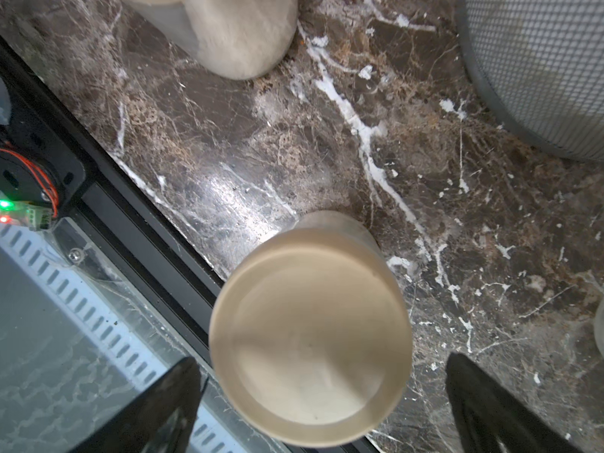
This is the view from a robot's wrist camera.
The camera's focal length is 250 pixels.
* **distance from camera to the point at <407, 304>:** 201 millimetres
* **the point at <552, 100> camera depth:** 123 millimetres
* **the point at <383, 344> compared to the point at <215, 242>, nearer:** the point at <383, 344>
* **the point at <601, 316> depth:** 174 millimetres
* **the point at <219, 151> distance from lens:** 208 millimetres
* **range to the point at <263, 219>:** 211 millimetres
